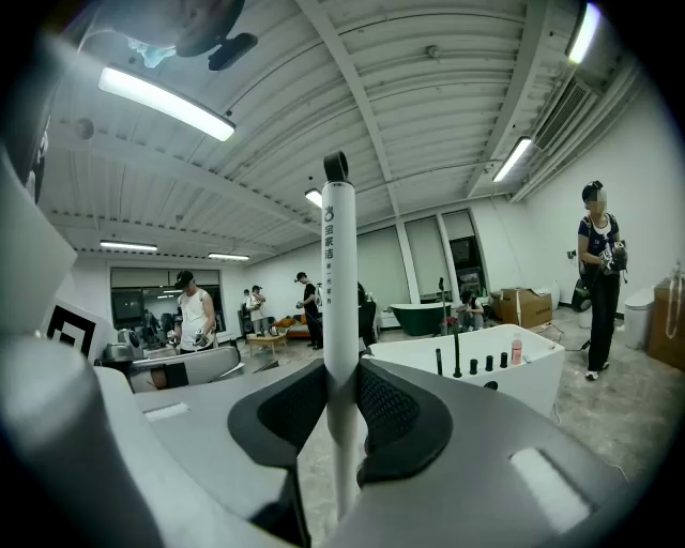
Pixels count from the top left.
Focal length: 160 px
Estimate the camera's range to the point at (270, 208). 95.0 inches, roughly.
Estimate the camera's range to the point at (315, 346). 136.7 inches, roughly.
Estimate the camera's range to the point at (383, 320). 149.9 inches, roughly.
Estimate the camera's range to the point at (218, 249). 155.0 inches, roughly.
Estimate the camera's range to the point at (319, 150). 65.2 inches, roughly.
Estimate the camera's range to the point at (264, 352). 129.0 inches, roughly.
